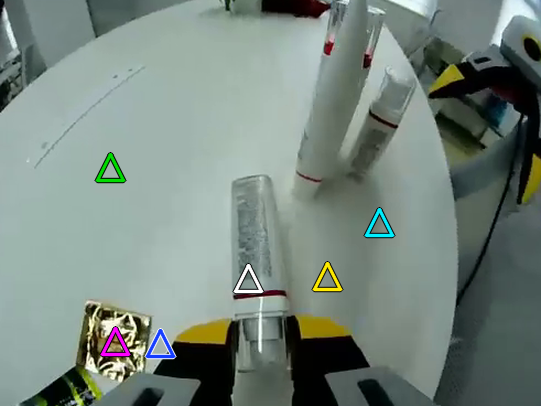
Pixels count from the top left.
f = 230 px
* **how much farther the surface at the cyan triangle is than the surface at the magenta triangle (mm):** 87
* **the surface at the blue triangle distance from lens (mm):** 139
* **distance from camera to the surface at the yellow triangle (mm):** 184
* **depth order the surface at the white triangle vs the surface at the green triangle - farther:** surface at the green triangle
